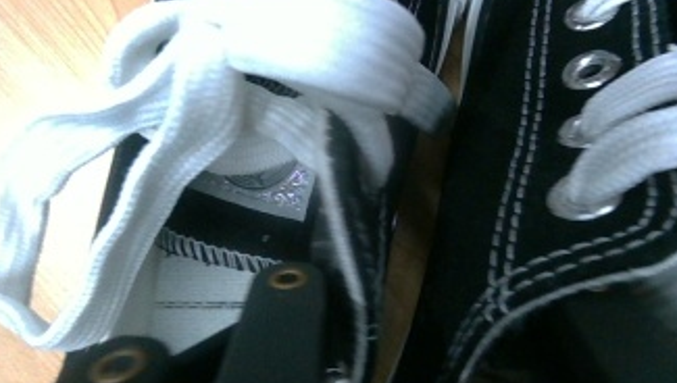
lens-to-point at [11, 142] distance (cm) = 7.6
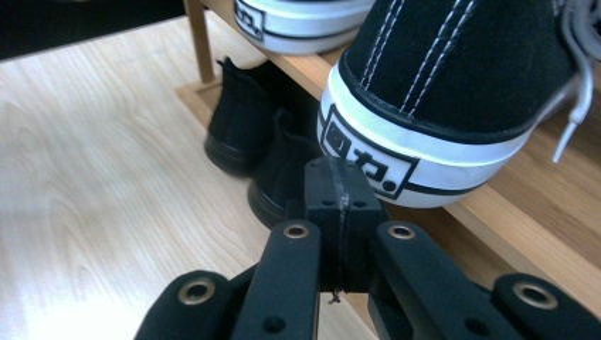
lens-to-point at [306, 58] distance (cm) = 18.7
